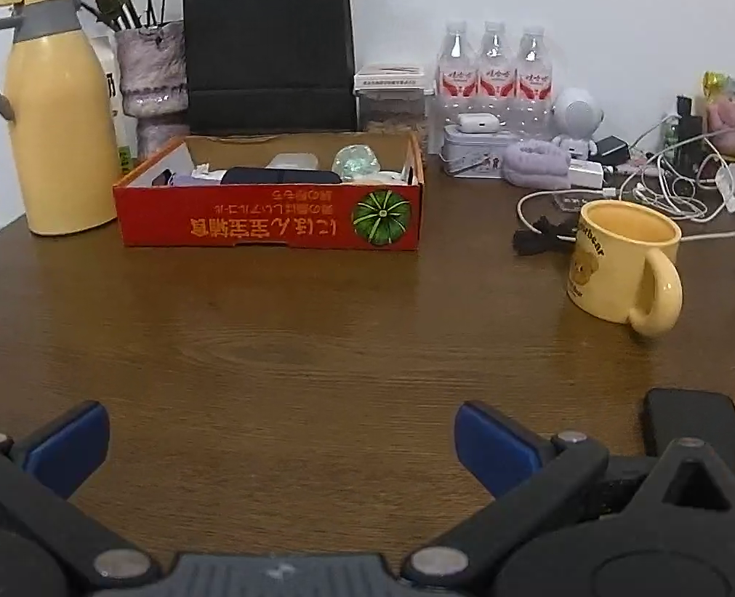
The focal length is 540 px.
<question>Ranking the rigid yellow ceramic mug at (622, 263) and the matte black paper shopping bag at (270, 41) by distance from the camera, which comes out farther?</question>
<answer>the matte black paper shopping bag</answer>
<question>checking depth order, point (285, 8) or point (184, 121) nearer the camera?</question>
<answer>point (285, 8)</answer>
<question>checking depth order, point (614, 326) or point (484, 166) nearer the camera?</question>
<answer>point (614, 326)</answer>
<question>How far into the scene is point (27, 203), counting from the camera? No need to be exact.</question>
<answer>approx. 57 centimetres</answer>
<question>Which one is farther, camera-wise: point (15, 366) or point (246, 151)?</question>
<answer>point (246, 151)</answer>
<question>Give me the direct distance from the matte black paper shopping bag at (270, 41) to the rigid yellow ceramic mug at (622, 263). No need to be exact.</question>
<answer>approx. 57 centimetres</answer>
